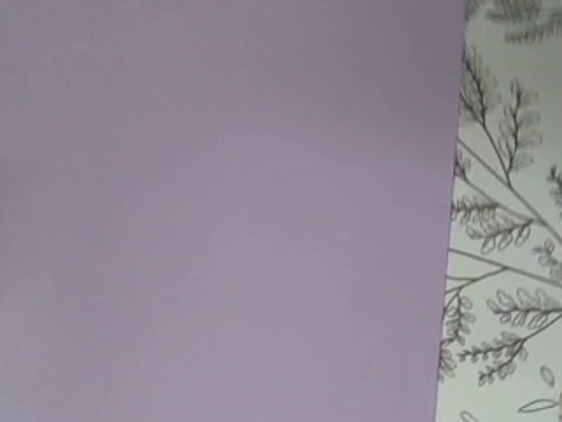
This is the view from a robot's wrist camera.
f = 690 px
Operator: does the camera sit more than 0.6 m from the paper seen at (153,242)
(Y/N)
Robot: N
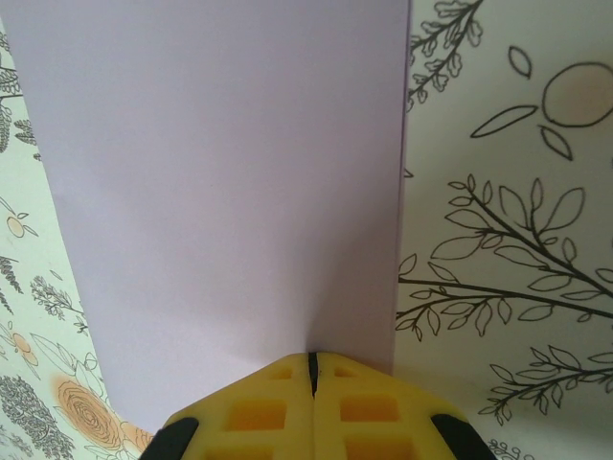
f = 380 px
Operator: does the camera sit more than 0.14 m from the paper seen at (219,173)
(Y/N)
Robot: N
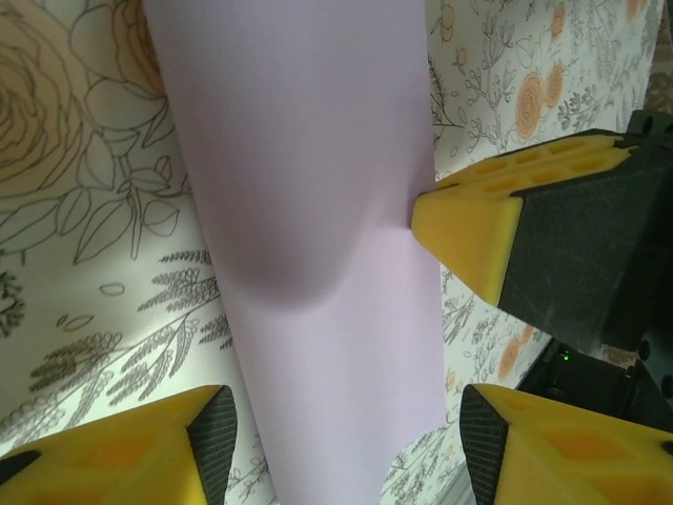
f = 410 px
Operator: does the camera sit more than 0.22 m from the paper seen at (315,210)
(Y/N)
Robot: N
